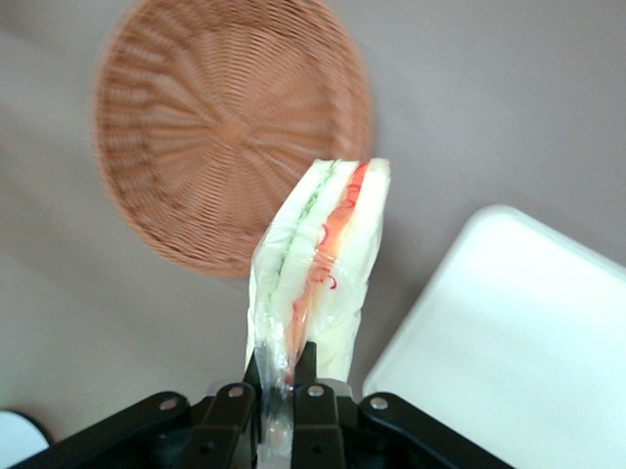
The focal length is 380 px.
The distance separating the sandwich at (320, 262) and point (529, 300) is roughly 0.308 metres.
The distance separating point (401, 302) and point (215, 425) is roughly 0.336 metres.
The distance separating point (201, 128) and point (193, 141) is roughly 0.017 metres.
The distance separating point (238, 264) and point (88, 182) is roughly 0.240 metres.
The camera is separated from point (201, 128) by 0.414 metres.
